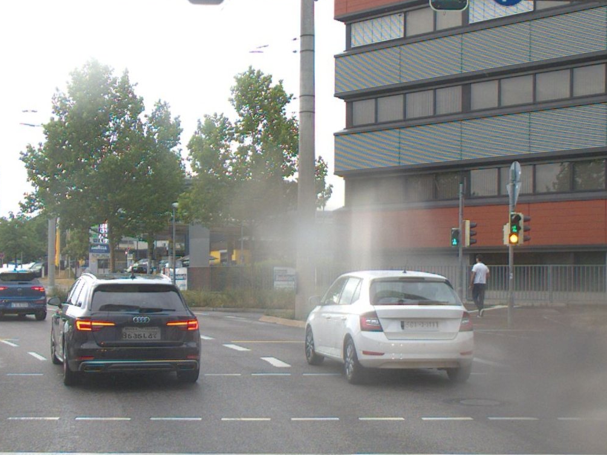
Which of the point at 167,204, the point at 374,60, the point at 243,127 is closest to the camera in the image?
the point at 243,127

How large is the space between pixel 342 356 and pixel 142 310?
3.31 meters

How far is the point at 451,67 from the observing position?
158 ft

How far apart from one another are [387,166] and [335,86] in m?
5.47

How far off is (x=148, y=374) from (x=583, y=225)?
3458 cm

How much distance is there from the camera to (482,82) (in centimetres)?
4767

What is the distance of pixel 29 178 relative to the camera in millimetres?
44767

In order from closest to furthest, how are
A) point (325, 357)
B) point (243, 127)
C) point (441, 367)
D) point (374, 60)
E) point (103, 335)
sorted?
point (103, 335) < point (441, 367) < point (325, 357) < point (243, 127) < point (374, 60)

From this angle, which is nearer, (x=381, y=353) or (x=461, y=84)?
(x=381, y=353)

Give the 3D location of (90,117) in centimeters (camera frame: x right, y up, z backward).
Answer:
(-938, 463, -4289)

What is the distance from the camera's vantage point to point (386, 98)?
168 ft

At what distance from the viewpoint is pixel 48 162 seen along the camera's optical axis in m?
45.0

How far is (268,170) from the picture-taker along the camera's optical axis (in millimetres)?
36065

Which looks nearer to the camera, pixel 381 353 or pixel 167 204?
pixel 381 353

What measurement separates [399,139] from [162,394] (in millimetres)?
39298

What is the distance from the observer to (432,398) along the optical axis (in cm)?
1154

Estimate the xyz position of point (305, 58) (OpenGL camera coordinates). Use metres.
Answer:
(0.05, 4.54, -27.82)

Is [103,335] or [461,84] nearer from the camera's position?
[103,335]

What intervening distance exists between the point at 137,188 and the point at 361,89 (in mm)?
14586

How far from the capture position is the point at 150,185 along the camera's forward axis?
48448mm

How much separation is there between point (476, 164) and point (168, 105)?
14.9 m

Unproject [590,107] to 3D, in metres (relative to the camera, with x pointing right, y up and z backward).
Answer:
(12.47, 4.96, -43.32)

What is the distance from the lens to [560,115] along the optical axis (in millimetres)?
44223
